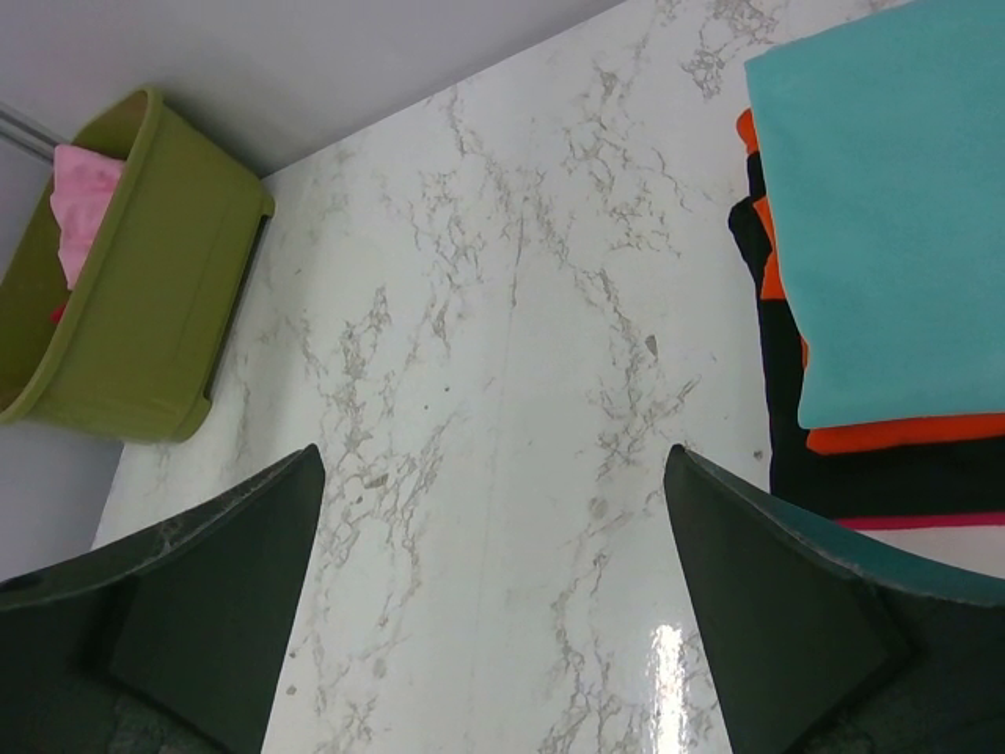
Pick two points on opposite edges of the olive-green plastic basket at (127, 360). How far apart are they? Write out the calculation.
True span ≈ 33.2 cm
Edge pixels: (78, 428), (178, 117)
Apparent span = sqrt((178 - 78)^2 + (428 - 117)^2) = 327 px
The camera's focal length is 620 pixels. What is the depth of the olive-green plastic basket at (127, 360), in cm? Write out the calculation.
Depth = focal length * true span / apparent span = 620 * 33.2 / 327 = 62.9 cm
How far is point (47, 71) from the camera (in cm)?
67.0
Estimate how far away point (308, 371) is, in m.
0.588
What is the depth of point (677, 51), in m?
0.455
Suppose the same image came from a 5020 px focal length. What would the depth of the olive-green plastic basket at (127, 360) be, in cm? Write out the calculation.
Depth = focal length * true span / apparent span = 5020 * 33.2 / 327 = 509.7 cm
